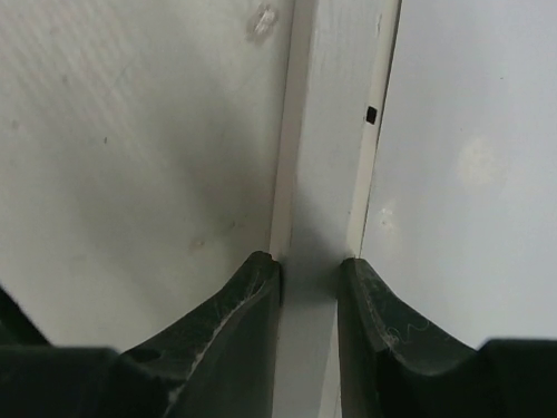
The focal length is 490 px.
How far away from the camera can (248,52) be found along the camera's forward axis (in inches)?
5.65

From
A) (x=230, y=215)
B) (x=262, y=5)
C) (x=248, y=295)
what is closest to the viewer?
(x=248, y=295)

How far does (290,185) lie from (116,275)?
65mm

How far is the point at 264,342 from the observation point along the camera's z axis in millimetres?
114

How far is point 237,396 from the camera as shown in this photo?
8.0 centimetres

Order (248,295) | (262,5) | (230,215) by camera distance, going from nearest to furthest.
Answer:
1. (248,295)
2. (262,5)
3. (230,215)

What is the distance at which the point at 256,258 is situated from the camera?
0.447ft

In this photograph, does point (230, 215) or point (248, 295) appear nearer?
point (248, 295)

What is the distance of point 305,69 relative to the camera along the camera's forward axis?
0.142 m

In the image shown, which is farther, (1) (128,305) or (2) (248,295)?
(1) (128,305)

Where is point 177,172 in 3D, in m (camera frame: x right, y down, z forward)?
(-0.031, -0.012, 0.154)

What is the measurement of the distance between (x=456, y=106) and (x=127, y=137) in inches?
4.15

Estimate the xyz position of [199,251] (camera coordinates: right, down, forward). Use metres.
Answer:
(-0.026, 0.014, 0.164)

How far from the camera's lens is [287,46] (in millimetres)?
144

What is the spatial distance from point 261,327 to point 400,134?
8.3 centimetres

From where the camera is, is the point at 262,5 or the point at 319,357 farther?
the point at 319,357

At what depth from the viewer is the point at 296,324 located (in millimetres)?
161

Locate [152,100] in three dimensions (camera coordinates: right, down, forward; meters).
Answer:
(-0.037, -0.032, 0.145)

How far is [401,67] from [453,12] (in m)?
0.023

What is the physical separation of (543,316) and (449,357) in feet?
0.494

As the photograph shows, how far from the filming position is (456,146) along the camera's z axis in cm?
16.1

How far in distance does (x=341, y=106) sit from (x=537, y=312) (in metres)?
0.123

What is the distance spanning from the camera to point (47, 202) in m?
0.151
